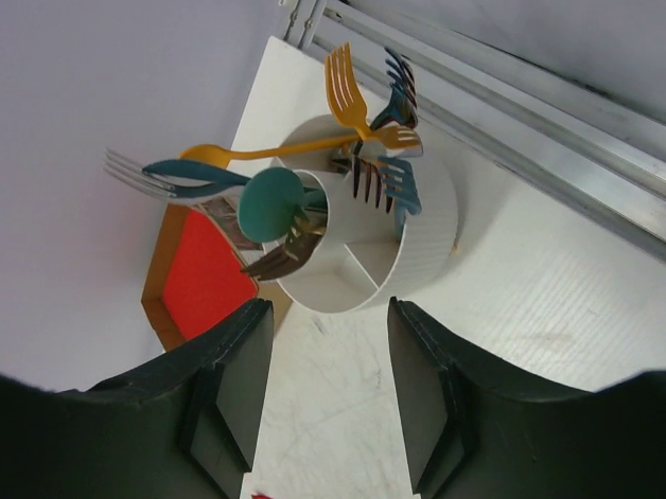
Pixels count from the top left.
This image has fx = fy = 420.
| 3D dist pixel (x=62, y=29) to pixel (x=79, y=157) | 0.129 m |
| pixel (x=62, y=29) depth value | 0.371 m |
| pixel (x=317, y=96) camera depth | 0.438 m |
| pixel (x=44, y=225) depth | 0.467 m |
